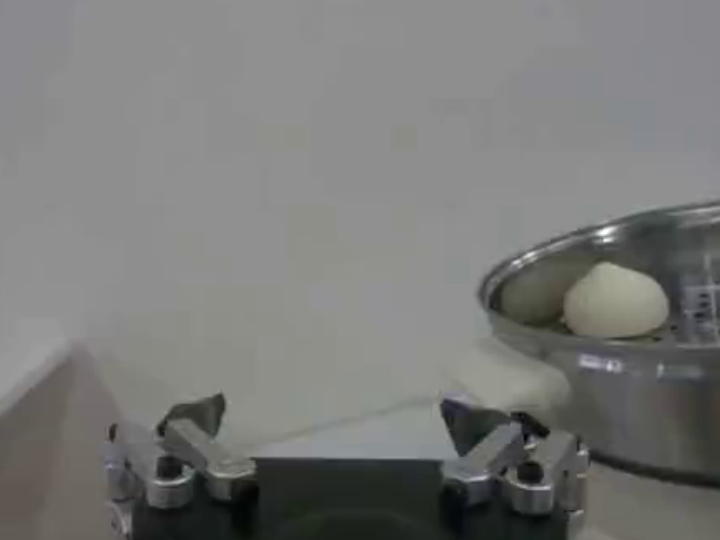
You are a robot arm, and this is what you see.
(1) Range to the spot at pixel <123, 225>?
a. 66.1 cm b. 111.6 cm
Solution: a.
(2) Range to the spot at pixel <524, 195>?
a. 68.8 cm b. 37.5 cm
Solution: a.
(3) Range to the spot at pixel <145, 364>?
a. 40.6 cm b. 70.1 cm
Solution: b.
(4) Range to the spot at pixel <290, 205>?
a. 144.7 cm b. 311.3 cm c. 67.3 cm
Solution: c.
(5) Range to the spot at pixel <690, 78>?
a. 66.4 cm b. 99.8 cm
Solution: a.
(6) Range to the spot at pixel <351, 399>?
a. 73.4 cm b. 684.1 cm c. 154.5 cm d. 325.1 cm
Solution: a.
